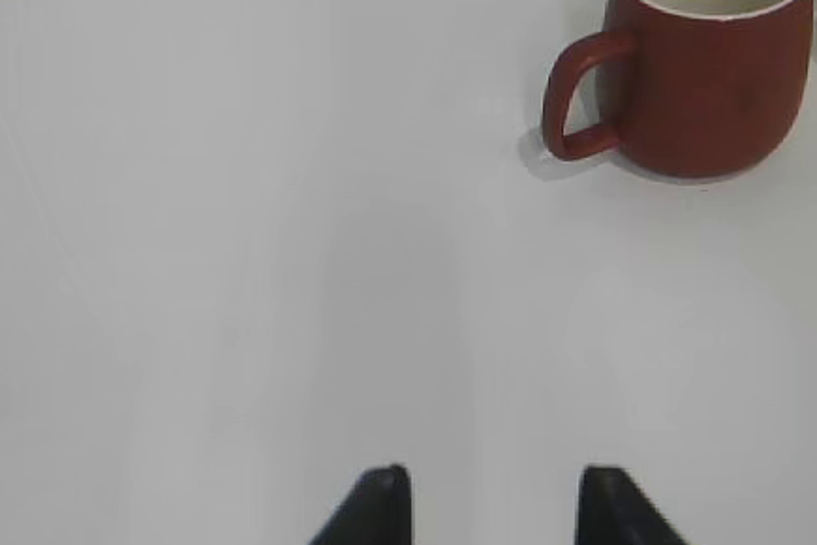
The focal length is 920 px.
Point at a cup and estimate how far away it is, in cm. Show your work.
Pixel: (699, 55)
Edge pixels: (604, 30), (808, 63)
Span in the image = √((808 - 604)² + (63 - 30)²) = 207 px
Real span ≈ 8.1 cm
Depth = focal length · real span / span in the image = 920 · 8.1 / 207 = 36.0 cm
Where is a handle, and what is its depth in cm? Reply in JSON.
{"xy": [594, 49], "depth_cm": 36.1}
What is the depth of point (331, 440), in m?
0.327
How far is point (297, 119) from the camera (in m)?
0.451
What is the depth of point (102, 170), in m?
0.436
